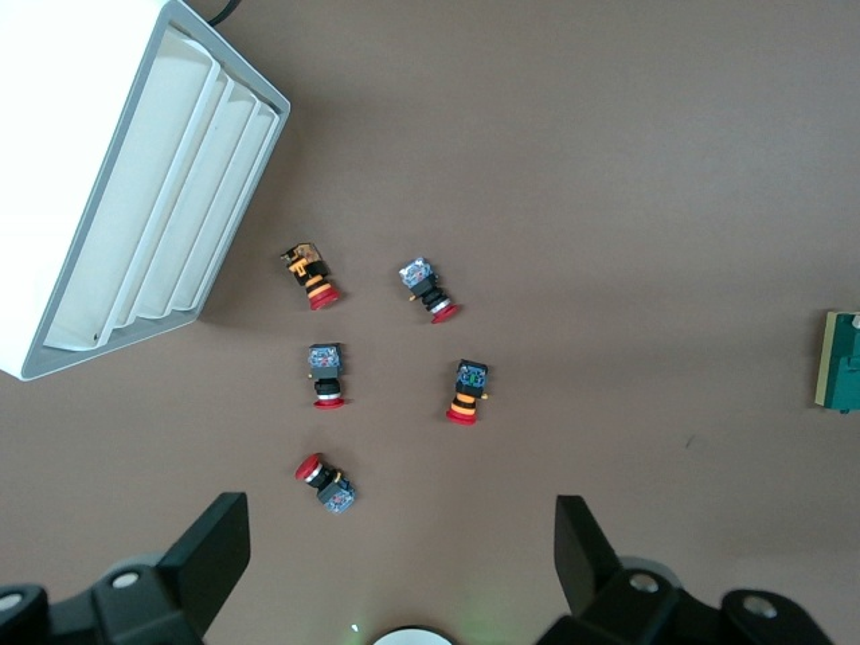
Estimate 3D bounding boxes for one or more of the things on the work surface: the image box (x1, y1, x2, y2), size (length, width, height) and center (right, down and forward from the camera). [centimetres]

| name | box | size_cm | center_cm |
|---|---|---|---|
| small toy robot figure | [281, 243, 340, 310] | [7.6, 3.7, 3.5] | [-14.0, -5.6, 62.0] |
| small toy robot figure | [399, 257, 458, 324] | [7.9, 3.7, 2.8] | [-0.3, -3.7, 62.7] |
| small toy robot figure | [308, 343, 345, 410] | [8.0, 3.6, 2.8] | [-12.7, 6.4, 64.4] |

